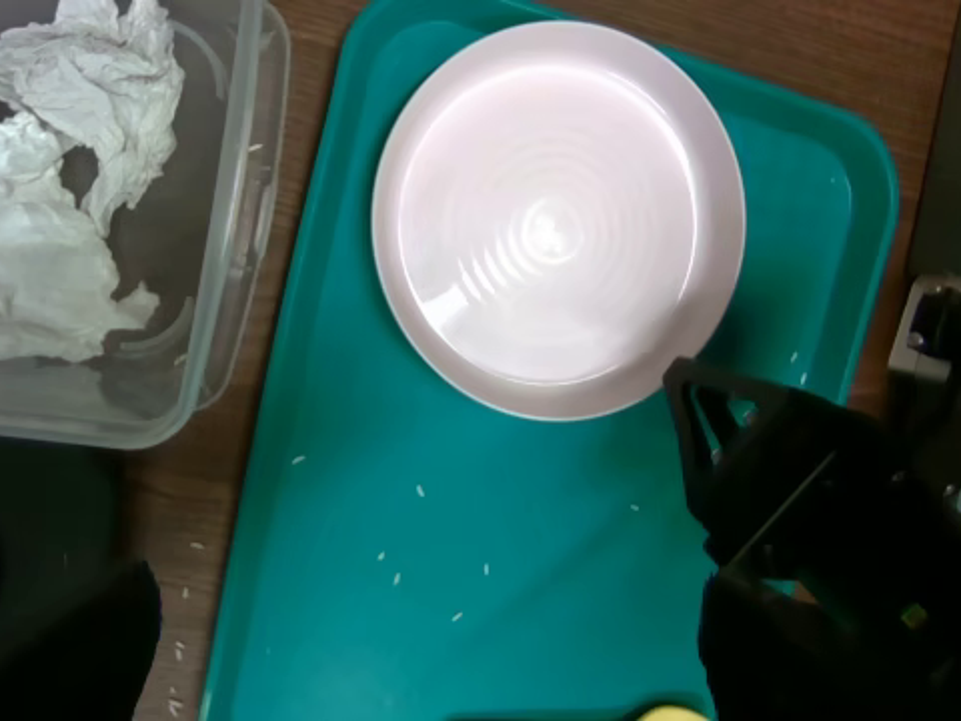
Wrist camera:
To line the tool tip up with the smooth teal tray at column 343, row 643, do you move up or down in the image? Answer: Down
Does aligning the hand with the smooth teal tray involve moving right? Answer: No
